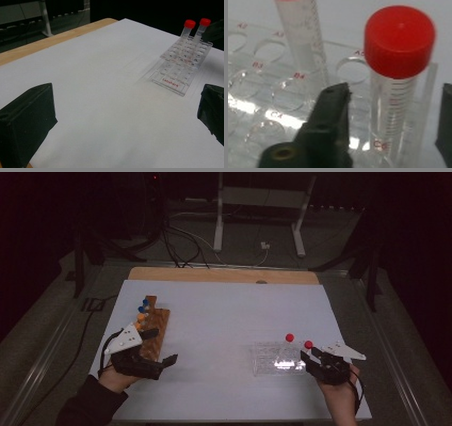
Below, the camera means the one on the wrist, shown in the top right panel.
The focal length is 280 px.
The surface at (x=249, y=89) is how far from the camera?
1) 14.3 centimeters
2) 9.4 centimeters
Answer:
1) 14.3 centimeters
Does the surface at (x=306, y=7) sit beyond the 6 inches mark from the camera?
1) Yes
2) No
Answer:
2) No
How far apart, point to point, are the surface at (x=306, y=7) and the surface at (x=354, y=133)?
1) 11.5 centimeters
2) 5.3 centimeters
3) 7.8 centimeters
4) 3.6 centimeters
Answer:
2) 5.3 centimeters
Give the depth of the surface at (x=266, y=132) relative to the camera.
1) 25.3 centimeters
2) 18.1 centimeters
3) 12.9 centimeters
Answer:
3) 12.9 centimeters
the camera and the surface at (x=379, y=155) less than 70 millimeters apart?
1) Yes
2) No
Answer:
2) No
